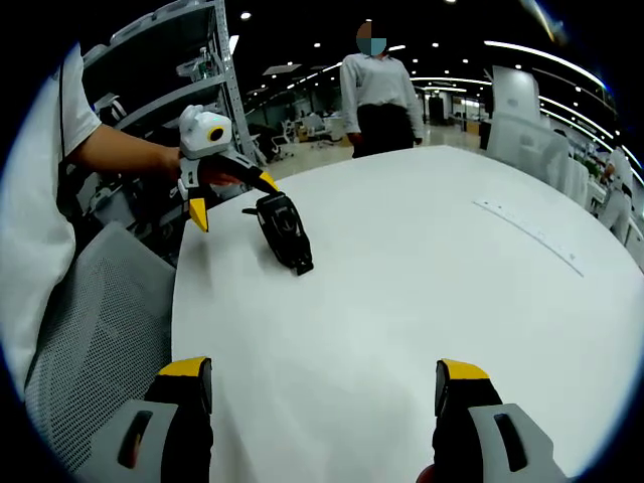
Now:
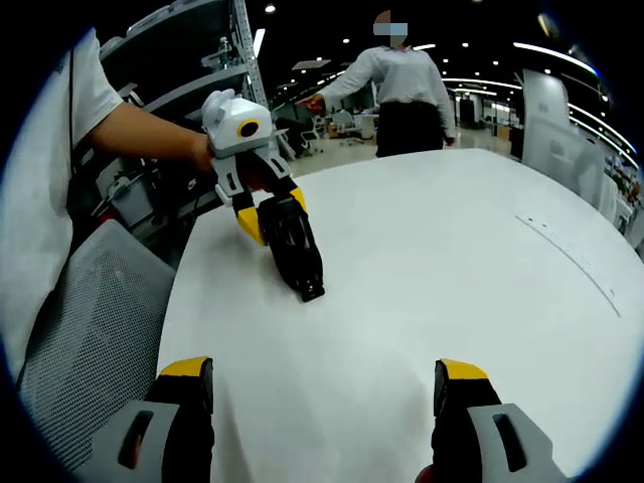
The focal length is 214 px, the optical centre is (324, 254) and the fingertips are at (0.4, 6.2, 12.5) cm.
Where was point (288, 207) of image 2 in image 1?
[282, 202]
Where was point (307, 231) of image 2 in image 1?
[298, 221]
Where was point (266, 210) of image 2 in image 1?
[264, 205]
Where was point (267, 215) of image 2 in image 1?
[265, 210]
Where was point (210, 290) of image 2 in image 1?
[210, 286]
